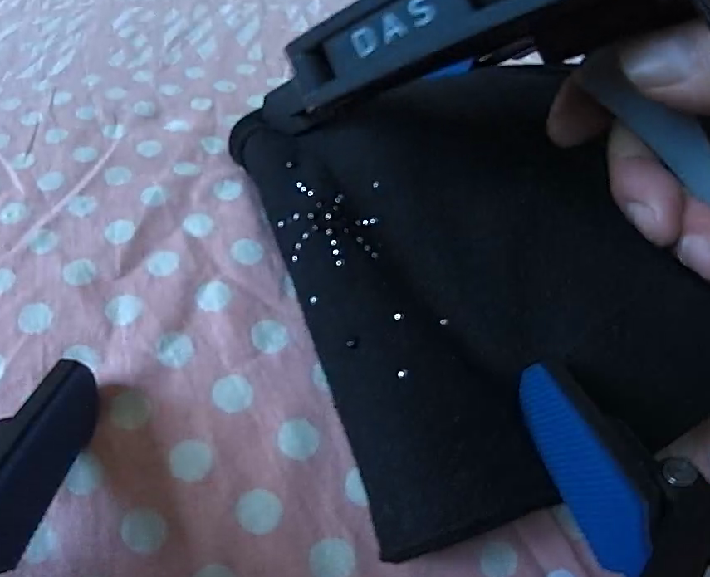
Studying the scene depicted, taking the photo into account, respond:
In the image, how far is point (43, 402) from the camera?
0.083m

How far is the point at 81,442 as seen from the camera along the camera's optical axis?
92 mm

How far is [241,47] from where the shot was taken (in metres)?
0.225

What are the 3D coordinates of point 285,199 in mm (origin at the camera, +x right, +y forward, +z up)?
(-21, 151, 27)

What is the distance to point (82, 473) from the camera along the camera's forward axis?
9.1 centimetres

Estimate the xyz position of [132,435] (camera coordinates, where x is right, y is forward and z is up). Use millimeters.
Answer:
(-47, 100, -33)

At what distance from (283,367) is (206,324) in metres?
0.022

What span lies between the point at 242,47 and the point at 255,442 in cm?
19.6

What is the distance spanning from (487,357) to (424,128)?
0.263 ft

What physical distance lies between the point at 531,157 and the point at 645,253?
0.163ft

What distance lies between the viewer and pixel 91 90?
181mm

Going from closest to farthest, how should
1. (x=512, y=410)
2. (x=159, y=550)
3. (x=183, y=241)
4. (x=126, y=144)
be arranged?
(x=159, y=550), (x=512, y=410), (x=183, y=241), (x=126, y=144)

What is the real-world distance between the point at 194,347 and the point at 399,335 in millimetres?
50

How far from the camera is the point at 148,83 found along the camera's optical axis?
0.192m

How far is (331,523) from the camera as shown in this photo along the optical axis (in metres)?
0.099

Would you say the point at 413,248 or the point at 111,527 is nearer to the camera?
the point at 111,527

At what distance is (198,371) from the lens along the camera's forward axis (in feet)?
0.376

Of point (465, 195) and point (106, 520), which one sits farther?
point (465, 195)

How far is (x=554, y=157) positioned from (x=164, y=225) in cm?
12.7

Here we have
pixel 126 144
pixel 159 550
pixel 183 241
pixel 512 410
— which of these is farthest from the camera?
pixel 126 144

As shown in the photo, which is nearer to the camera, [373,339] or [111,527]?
[111,527]

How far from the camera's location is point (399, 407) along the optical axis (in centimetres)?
11.2

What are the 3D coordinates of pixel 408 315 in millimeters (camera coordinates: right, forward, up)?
(14, 131, -7)
